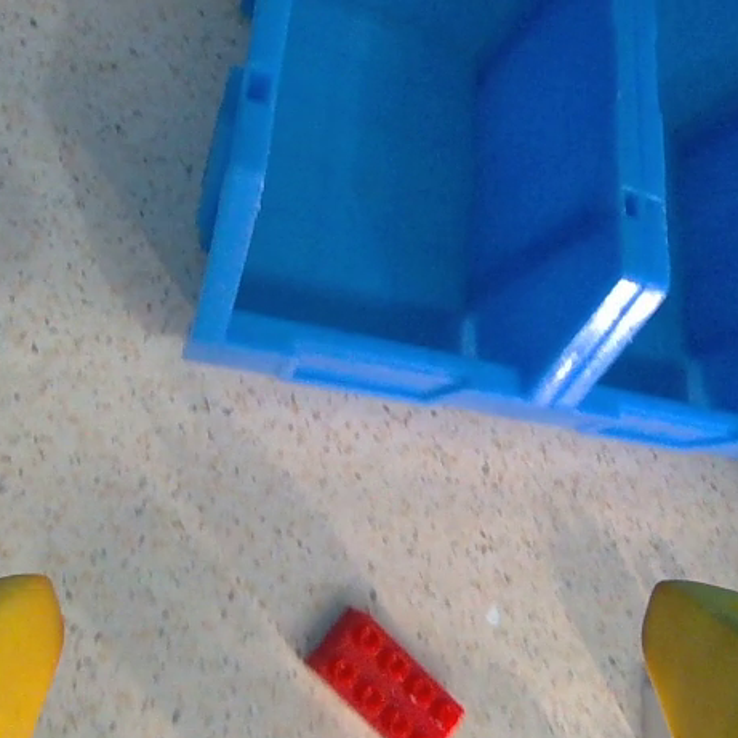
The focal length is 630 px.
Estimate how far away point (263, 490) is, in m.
0.276
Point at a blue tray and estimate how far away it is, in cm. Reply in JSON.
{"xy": [562, 212], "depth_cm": 26.8}
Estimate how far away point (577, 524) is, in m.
0.326
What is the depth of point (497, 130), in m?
0.342
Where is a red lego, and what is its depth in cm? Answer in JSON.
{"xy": [360, 660], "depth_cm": 25.4}
